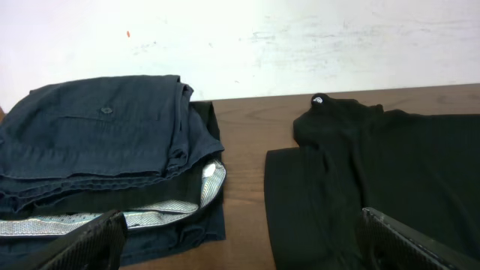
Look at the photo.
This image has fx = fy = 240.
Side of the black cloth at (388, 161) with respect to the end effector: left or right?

Right.

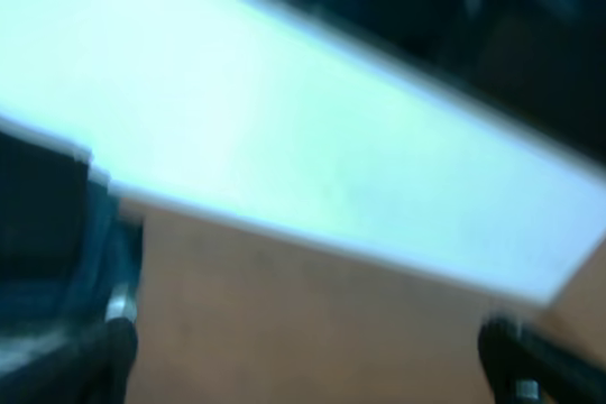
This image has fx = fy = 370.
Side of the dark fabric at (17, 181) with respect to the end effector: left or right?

Left.

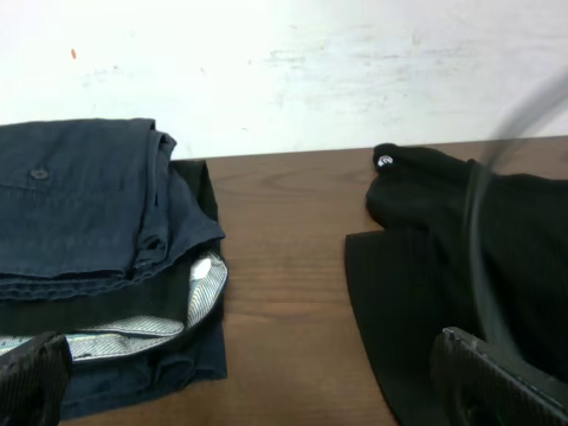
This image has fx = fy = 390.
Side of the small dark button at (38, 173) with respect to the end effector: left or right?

Left.

